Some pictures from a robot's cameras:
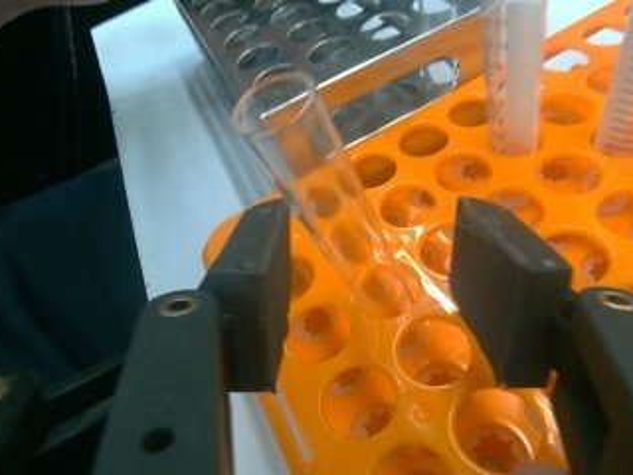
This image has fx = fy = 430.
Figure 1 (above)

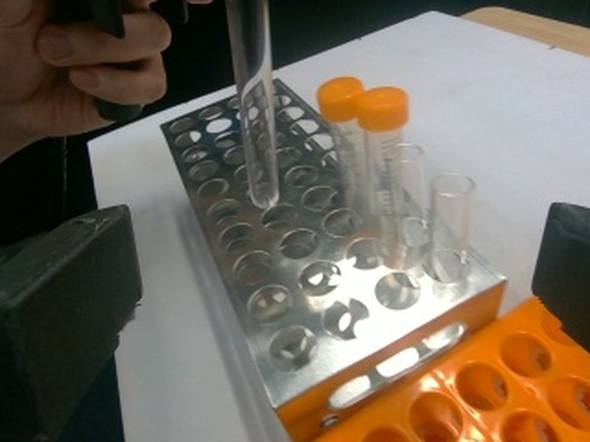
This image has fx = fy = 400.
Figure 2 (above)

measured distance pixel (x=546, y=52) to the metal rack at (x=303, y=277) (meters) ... 0.420
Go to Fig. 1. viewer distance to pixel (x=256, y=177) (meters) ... 0.243
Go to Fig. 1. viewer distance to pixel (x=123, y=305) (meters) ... 0.309
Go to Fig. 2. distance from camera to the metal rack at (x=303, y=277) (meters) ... 0.172
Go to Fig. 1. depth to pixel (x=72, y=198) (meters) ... 0.359
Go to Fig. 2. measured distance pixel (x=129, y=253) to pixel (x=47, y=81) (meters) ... 0.201
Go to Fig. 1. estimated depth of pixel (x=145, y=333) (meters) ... 0.066
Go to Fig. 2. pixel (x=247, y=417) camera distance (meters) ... 0.206
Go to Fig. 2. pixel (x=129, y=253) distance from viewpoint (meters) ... 0.079
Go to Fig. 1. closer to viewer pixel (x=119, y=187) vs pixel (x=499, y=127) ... pixel (x=499, y=127)
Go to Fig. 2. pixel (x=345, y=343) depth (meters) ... 0.147
